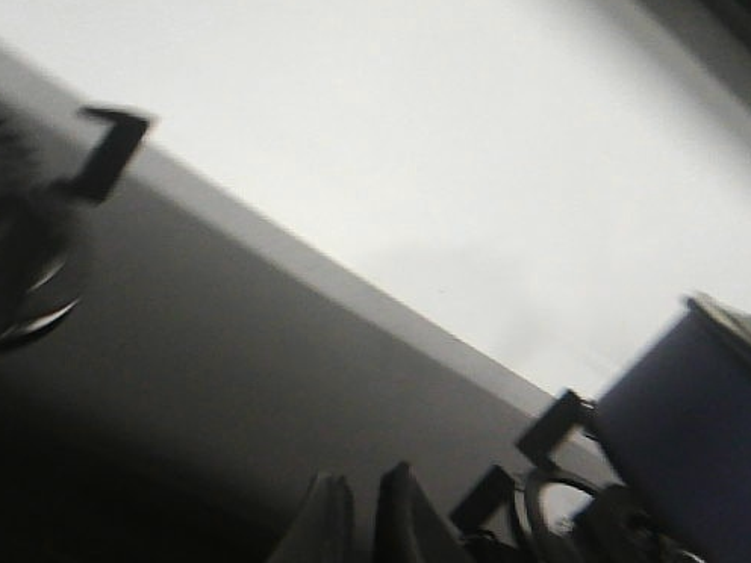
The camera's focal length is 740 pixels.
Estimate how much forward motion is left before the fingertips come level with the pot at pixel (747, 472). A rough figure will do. 0.19 metres.
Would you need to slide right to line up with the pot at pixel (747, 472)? Yep.
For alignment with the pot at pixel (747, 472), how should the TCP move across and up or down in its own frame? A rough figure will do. 0.17 metres to the right and 0.11 metres down.
